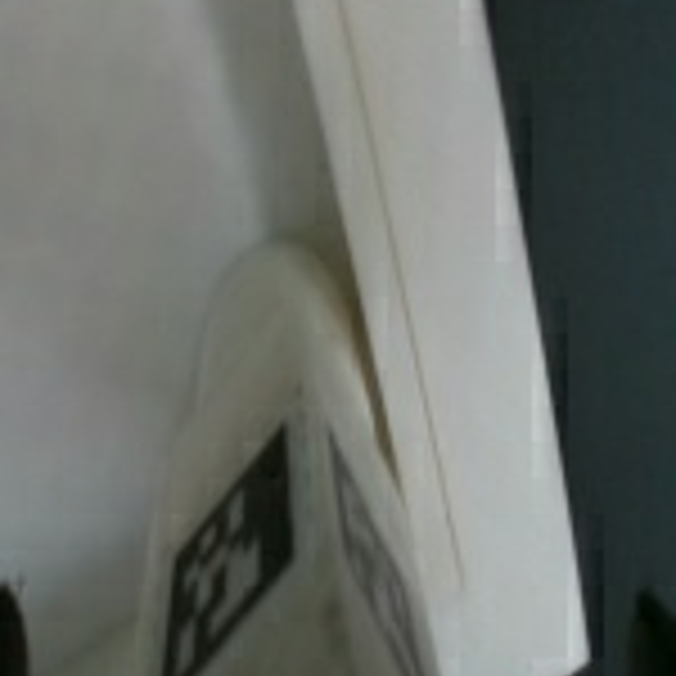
Q: In this picture, how far from the camera is pixel (421, 42) (cm)?
A: By my estimate, pixel (421, 42) is 11.5 centimeters from the camera.
Q: Can you tell me whether pixel (475, 205) or pixel (664, 394) is closer to the camera?
A: Between pixel (475, 205) and pixel (664, 394), the lens is nearest to pixel (475, 205).
Q: How long would a straight line from pixel (24, 601) to pixel (33, 191) be (cm)?
A: In the real scene, pixel (24, 601) and pixel (33, 191) are separated by 5.4 centimeters, point to point.
Q: For this image, determine the depth of pixel (196, 601). I need it in cm.
A: By my estimate, pixel (196, 601) is 9.0 centimeters from the camera.
